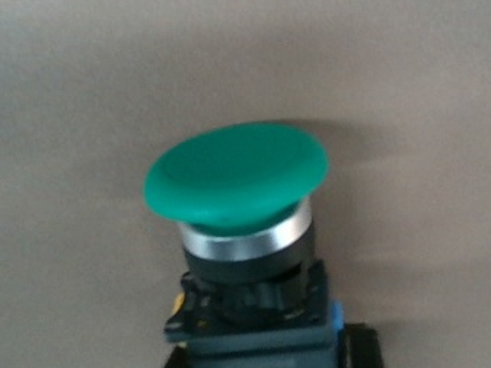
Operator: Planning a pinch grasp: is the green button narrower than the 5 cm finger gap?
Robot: Yep
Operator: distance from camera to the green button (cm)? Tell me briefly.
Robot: Maybe 11.3 cm.
